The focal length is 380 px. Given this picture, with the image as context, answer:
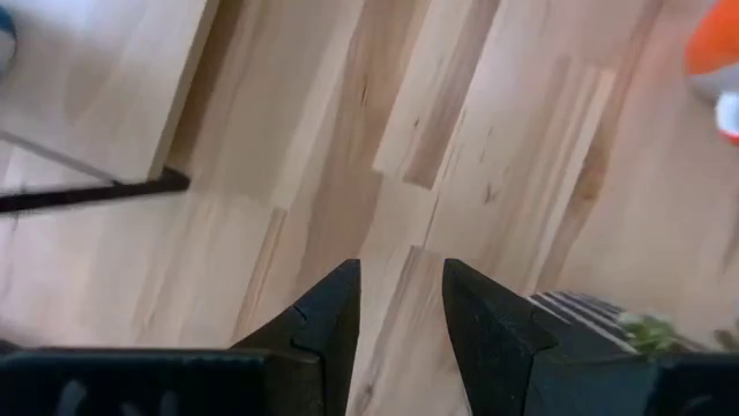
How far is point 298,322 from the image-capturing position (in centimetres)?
6.8

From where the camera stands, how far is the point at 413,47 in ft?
0.834

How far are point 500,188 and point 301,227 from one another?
139 millimetres

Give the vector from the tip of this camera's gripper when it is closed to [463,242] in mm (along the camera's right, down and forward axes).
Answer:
(52, 2, 145)

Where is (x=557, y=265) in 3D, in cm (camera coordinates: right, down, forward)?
(12.4, 3.6, 24.9)

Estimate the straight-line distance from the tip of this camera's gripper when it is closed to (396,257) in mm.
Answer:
150

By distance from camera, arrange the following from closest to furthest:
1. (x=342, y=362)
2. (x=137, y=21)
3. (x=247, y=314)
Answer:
(x=342, y=362)
(x=137, y=21)
(x=247, y=314)

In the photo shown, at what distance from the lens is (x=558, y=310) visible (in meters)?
0.212

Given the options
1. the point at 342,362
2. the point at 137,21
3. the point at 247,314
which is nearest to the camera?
the point at 342,362

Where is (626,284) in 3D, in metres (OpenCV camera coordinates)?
(0.168, 0.048, 0.245)

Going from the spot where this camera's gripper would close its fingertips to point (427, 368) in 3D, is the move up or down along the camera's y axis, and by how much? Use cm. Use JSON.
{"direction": "down", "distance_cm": 9.0}

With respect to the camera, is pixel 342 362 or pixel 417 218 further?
pixel 417 218

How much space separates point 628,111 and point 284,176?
0.769 ft

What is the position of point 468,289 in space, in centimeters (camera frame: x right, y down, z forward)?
(2.2, 1.7, 8.4)

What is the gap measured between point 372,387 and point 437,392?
45mm

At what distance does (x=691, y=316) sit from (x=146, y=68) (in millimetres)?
381

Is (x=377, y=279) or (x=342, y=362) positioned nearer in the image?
(x=342, y=362)

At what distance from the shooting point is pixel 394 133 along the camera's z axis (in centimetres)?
25.7

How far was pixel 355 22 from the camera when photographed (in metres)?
0.257

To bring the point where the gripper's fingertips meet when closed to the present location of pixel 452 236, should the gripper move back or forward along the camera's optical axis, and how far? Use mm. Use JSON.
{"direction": "forward", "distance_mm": 146}

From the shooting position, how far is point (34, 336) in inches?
11.31

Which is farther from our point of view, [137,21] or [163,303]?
[163,303]

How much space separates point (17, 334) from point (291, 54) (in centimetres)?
30.2

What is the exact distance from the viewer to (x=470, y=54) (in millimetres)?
251

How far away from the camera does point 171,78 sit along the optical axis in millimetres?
225

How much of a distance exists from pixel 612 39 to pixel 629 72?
0.079 ft

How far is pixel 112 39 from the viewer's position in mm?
228
